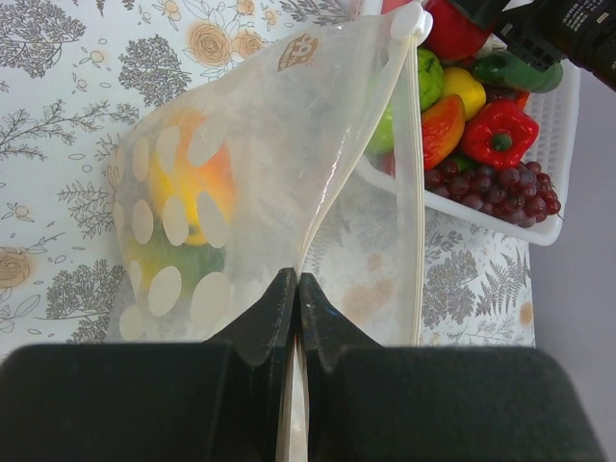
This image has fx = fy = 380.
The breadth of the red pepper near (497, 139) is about 7.0 centimetres.
